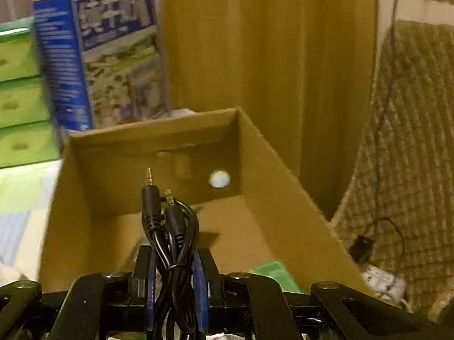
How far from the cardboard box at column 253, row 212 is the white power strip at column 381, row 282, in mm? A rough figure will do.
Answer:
375
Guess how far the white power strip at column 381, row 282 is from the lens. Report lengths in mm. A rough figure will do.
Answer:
664
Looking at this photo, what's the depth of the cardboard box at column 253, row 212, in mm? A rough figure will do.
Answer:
499
